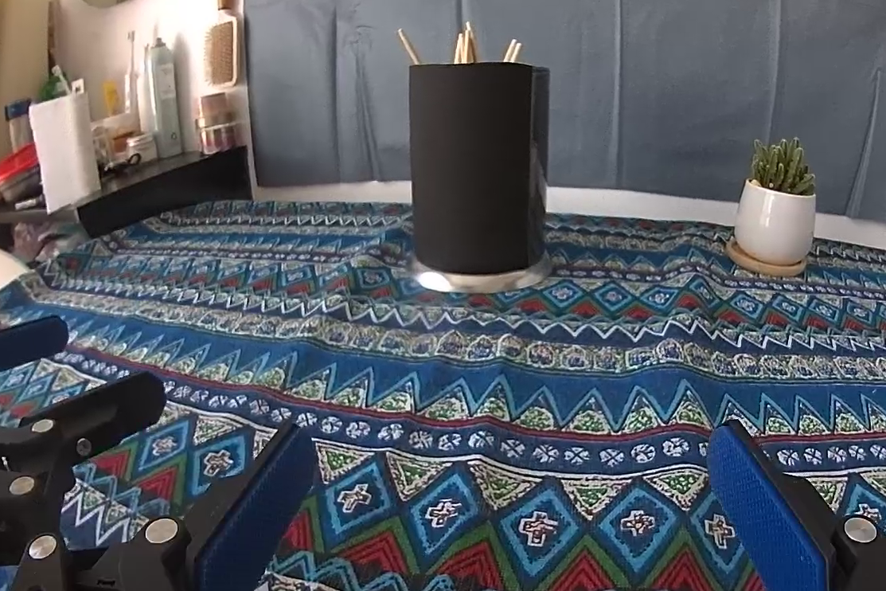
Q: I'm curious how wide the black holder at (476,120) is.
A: 9.8 cm.
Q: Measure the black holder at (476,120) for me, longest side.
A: 16.0 cm.
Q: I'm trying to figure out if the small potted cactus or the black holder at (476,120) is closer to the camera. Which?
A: The black holder.
